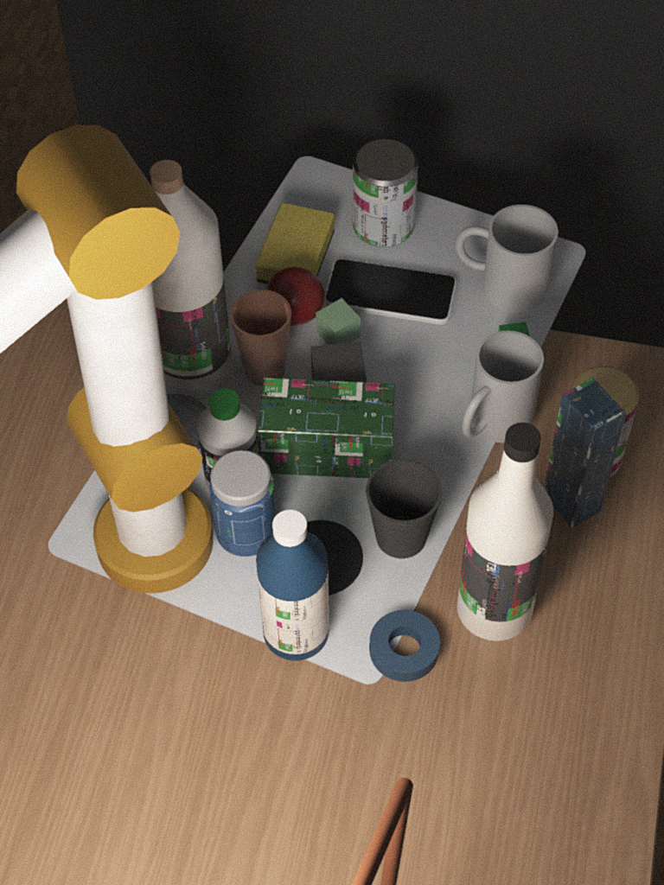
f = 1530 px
The bottle seen at (x=191, y=294) — depth? Report lengths in m. Digits only. Answer: 1.53
Calculate the distance from the bottle seen at (x=191, y=294) to the cup seen at (x=262, y=321). Report lengths in m. Digits only. Answer: 0.16
For this image, determine the depth of the sponge seen at (x=295, y=241). Report lengths in m. Digits only. Answer: 1.77
How far off is the cup seen at (x=262, y=321) from whoever took this picture? Report lengths in m. Digits only. Answer: 1.67
What is the true 3D distance from the sponge seen at (x=295, y=241) to the spot at (x=475, y=589)? Report lengths in m. Digits only. Answer: 0.52
